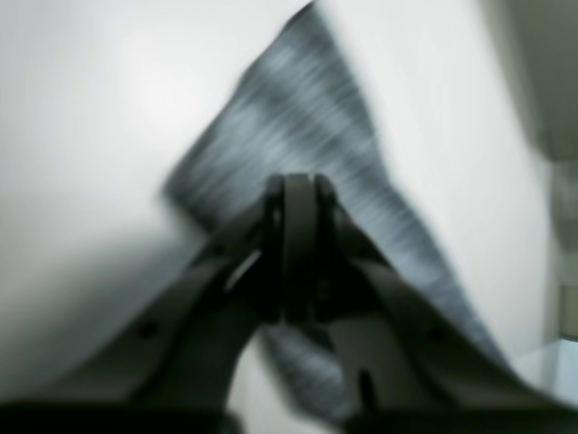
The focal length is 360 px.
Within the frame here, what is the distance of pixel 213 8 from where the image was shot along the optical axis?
158 millimetres

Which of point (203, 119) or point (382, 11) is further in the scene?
point (382, 11)

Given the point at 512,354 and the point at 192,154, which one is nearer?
the point at 192,154

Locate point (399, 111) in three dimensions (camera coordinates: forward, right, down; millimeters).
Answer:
(269, 84, -80)

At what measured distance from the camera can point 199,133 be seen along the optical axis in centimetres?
14.7

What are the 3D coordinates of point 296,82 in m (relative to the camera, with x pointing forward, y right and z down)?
(0.190, 0.004, -0.072)

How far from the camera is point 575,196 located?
742 millimetres

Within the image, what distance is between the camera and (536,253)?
0.549 m

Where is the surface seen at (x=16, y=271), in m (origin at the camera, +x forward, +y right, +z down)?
(0.102, -0.078, 0.016)

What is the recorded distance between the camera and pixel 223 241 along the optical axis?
92mm

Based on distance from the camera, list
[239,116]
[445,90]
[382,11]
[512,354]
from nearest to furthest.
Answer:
[239,116], [382,11], [445,90], [512,354]

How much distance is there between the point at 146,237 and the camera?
0.129 m

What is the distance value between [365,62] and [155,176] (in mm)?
172

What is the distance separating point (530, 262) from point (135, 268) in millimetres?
572

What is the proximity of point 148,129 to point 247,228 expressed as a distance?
6.5 centimetres

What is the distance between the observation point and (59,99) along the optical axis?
0.371ft

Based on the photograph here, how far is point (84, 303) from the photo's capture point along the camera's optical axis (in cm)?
11.3

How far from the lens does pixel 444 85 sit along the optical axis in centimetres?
33.4

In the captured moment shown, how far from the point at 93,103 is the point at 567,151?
0.788 m

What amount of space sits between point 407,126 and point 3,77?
9.75 inches

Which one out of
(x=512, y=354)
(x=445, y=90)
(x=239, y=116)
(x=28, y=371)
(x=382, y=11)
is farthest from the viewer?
(x=512, y=354)

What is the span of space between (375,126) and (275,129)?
9.3cm
